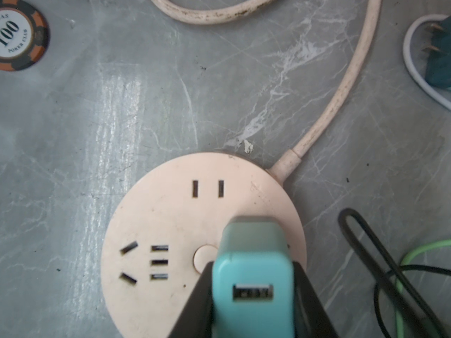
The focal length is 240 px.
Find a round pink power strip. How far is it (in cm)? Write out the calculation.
Location: (174, 213)
Endpoints: (103, 291), (282, 188)
Size in pixels = √((282 − 103)² + (291 − 188)²) = 207 px
Actual size ≈ 9.6 cm
Depth = focal length × actual size / size in pixels = 240 × 9.6 / 207 = 11.1 cm
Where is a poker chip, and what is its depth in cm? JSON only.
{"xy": [9, 26], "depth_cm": 13.7}
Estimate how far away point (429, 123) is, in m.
0.16
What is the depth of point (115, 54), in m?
0.14
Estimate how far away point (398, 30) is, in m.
0.16
